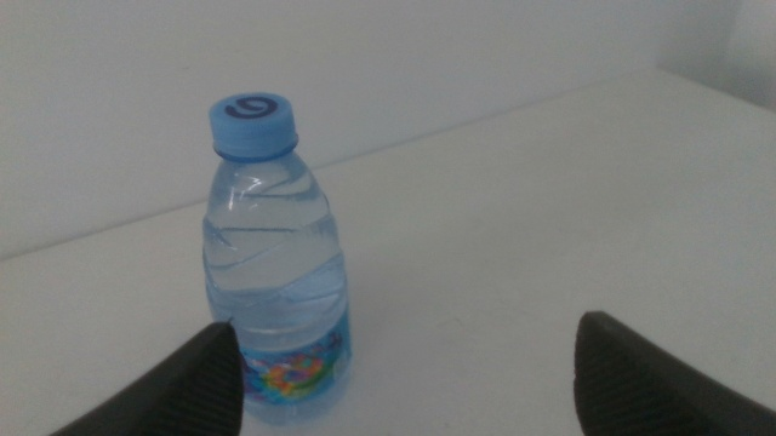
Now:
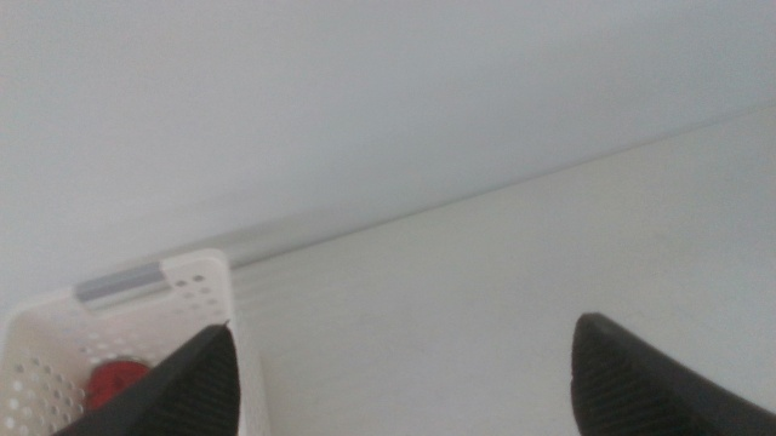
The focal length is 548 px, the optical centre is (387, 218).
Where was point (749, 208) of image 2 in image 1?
[555, 189]
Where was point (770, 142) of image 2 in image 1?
[567, 127]
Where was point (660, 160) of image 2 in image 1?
[447, 150]
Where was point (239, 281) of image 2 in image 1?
out of view
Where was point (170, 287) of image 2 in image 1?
out of view
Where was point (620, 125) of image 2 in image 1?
[394, 108]
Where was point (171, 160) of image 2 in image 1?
out of view
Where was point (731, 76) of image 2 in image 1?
[514, 53]
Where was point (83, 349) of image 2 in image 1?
out of view
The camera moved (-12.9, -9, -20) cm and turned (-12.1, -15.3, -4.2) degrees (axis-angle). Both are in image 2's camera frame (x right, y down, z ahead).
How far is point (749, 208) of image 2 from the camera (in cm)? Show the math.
Match in image 1: (555, 189)
Lens distortion: small
Without the rotation = (555, 189) rotated by (12.1, 15.3, 4.2) degrees = (751, 78)
Shift in y = 78 - 208 = -130 px
Pixels from centre = 78 - 218 = -140 px
Depth = (focal length * move down - pixels from centre * move ahead) / shift = (548 * (-9) - (-140) * (-20)) / (-130) = (-4932 - 2800) / (-130) = -7732 / (-130) = 59.5 cm
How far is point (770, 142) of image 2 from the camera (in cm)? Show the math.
Match in image 1: (567, 127)
Lens distortion: small
Without the rotation = (567, 127) rotated by (12.1, 15.3, 4.2) degrees = (781, 1)
Shift in y = 1 - 142 = -141 px
Pixels from centre = 1 - 218 = -217 px
Depth = (focal length * move down - pixels from centre * move ahead) / shift = (548 * (-9) - (-217) * (-20)) / (-141) = (-4932 - 4340) / (-141) = -9272 / (-141) = 65.8 cm
